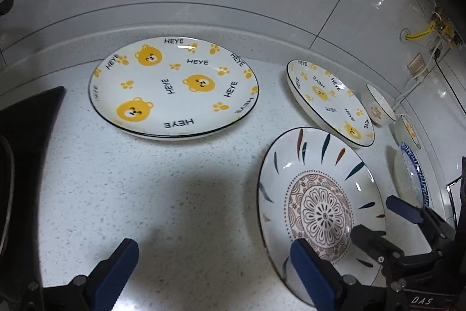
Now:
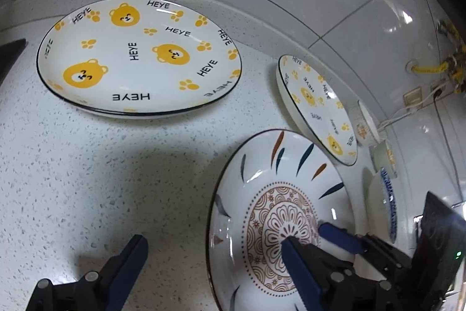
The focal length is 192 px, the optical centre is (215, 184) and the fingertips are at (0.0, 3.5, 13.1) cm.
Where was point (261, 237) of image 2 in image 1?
[300, 216]
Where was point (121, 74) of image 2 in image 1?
[165, 106]
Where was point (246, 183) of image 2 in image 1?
[281, 174]
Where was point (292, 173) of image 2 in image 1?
[317, 161]
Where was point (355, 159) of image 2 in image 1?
[373, 139]
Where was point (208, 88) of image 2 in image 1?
[236, 106]
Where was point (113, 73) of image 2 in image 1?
[158, 107]
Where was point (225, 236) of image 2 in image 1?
[271, 216]
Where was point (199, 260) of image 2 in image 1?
[253, 240]
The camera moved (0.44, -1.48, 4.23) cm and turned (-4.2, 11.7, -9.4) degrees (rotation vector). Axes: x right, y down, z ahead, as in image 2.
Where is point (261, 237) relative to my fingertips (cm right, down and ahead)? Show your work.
Match in image 1: (300, 216)
Lens distortion: small
With the camera's turn undone = (300, 216) rotated by (4.2, -11.7, 9.4) degrees = (251, 210)
Disparity in y = 210 - 237 = -27 px
Pixels from centre = 210 - 184 = 26 px
Depth = (focal length * move down - pixels from centre * move ahead) / disparity = (192 * (-1.48) - 26 * 4.23) / (-27) = (-284.16 - 109.98) / (-27) = -394.14 / (-27) = 14.6 cm
Right of the camera ~ 3.7 cm
Down from the camera ~ 4.3 cm
From the fingertips = (right, down, depth) - fingertips = (3.7, 4.3, 14.6) - (0.0, 3.5, 13.1) = (3.7, 0.8, 1.5) cm
Between the fingers? maybe
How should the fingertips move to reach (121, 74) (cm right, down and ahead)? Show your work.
Match in image 1: (165, 106)
Lens distortion: too large to triangulate
Depth ~ 13.3 cm
Right of the camera ~ -8.2 cm
Down from the camera ~ -9.6 cm
From the fingertips = (right, down, depth) - fingertips = (-8.2, -9.6, 13.3) - (0.0, 3.5, 13.1) = (-8.2, -13.1, 0.2) cm
Between the fingers? no
